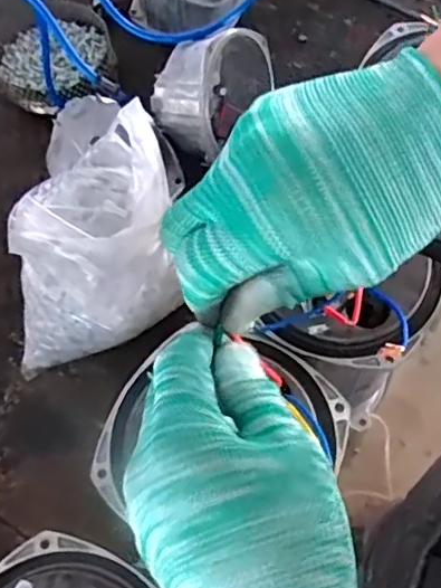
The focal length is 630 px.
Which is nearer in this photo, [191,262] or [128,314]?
[191,262]

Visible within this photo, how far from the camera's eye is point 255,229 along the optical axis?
238mm

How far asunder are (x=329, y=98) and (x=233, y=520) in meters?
0.17

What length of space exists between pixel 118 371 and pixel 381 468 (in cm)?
90.2

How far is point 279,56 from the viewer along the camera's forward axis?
2.572ft

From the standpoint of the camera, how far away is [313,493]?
0.23 meters

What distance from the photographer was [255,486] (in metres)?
0.23

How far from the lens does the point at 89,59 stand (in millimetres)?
782

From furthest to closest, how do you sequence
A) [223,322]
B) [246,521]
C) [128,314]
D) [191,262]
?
[128,314] > [223,322] > [191,262] > [246,521]

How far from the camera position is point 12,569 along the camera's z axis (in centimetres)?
34.5

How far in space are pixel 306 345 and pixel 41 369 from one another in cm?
33.9

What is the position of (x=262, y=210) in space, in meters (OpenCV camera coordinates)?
(0.016, -0.031, 0.235)

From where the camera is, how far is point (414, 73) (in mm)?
248

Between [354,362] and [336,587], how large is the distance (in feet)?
0.57

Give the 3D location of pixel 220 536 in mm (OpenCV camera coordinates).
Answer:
(0, 86, 220)

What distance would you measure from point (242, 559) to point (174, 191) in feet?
1.73

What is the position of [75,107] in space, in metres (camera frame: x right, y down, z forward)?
(-0.151, -0.194, 0.675)

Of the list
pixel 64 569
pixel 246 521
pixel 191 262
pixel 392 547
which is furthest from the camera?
pixel 392 547

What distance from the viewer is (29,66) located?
770 millimetres

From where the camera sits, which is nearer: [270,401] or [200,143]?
[270,401]

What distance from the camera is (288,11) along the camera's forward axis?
81.6 centimetres

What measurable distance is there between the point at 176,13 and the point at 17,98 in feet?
0.69

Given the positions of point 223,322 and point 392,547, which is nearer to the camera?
point 223,322
